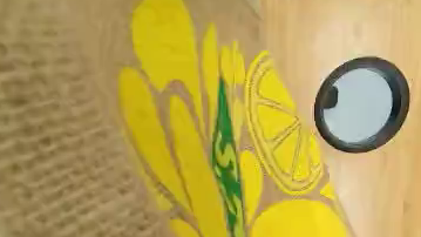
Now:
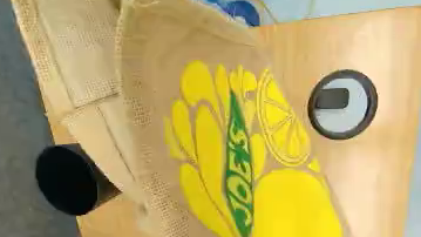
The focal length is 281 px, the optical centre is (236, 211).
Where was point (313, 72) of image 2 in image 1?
[323, 58]
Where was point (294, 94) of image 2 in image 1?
[298, 89]
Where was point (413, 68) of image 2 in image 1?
out of view
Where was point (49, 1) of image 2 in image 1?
out of view
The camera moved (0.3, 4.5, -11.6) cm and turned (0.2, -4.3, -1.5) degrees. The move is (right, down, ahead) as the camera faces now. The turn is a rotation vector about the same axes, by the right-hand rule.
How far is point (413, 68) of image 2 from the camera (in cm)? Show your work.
In image 1: out of view, so can't triangulate
Depth by eye: about 36.3 cm
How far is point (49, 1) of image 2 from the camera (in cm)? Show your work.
In image 1: out of view, so can't triangulate
Depth by eye: about 16.6 cm
